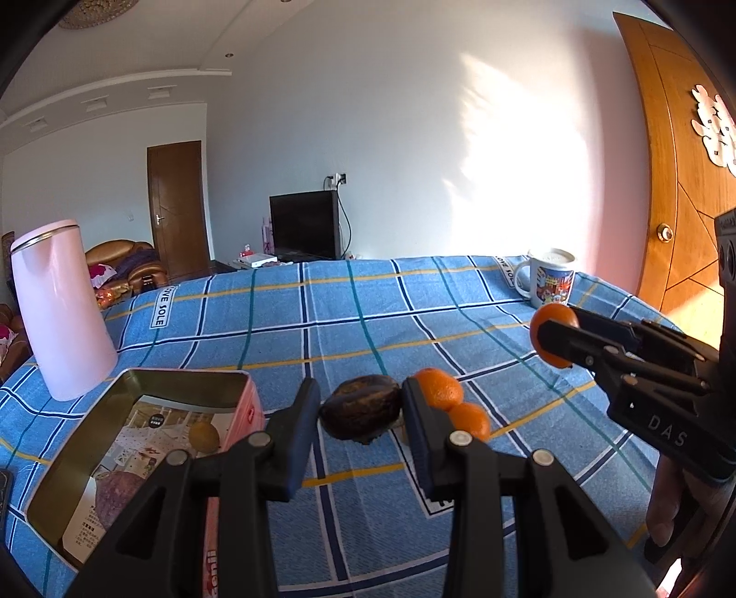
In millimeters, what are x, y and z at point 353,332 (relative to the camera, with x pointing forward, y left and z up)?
(365, 8, -23)

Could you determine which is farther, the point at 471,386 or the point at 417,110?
the point at 417,110

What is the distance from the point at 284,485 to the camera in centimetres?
6.3

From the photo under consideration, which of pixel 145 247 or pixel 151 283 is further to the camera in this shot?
pixel 145 247

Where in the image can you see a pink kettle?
(60,308)

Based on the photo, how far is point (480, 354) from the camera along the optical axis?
30.5cm

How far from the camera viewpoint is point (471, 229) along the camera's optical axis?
3.899 feet

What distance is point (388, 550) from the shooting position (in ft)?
0.383

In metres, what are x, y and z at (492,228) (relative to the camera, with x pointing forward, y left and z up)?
(1.112, -0.588, 0.382)

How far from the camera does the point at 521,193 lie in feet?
3.142

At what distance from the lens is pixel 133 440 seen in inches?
6.78

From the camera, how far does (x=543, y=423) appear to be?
195 millimetres

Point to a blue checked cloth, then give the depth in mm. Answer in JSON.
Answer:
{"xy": [368, 299], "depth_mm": 417}

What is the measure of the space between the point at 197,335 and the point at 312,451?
0.257 metres

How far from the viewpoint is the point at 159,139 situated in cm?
265.8

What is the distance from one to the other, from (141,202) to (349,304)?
4.170 meters

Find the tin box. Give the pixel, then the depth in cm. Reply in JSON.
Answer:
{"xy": [138, 442], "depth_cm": 17.3}

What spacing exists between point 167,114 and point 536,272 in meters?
4.730

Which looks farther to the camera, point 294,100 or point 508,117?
point 294,100

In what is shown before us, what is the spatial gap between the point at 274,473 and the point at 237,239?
11.535ft
